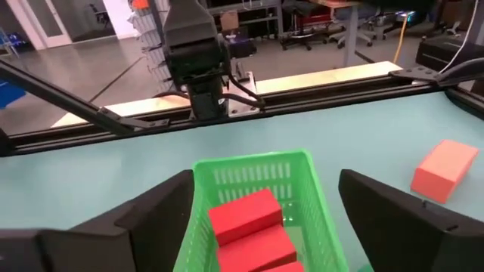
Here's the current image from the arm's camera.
Operator: Should I advise someone starting from the red block near 246,215 to search to the right in the image for the salmon-pink rounded block near 441,171?
(A) no
(B) yes
Robot: B
Operator: Which direction would be a mistaken instruction for sliding from the salmon-pink rounded block near 441,171 over to the red block near 246,215 in this image, left or right?
(A) left
(B) right
Robot: B
